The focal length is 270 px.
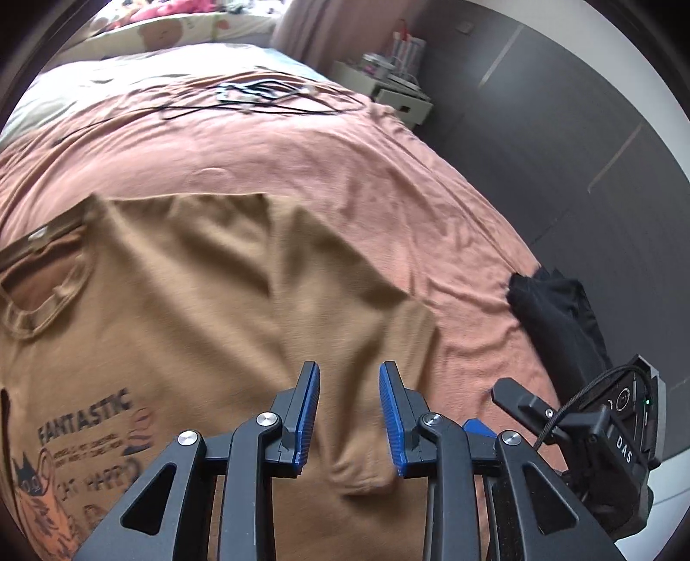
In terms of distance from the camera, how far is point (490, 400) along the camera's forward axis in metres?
0.226

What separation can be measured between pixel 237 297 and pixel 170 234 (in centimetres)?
8.9

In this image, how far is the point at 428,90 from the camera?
101.1 cm

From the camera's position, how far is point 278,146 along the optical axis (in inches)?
10.99

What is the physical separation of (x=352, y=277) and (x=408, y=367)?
3.63 inches

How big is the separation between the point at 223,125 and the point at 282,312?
29.2cm

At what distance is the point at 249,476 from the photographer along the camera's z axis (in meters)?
0.054

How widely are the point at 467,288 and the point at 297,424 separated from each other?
10.79 inches

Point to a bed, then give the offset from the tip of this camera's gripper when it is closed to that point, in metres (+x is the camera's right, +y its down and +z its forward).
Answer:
(388, 173), offset (0.055, -0.202, 0.193)

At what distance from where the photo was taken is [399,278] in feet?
0.863

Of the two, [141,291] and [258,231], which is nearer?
[141,291]

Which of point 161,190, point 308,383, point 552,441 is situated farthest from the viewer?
point 161,190

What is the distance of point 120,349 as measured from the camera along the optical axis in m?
0.142

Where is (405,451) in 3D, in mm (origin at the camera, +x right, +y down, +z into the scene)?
(17, 46, 70)

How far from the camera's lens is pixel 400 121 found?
0.564m

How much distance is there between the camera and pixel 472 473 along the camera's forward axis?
5.4 centimetres

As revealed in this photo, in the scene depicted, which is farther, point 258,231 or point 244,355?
point 258,231

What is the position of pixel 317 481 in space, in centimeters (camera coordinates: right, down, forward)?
(-1.9, 11.7, 14.2)
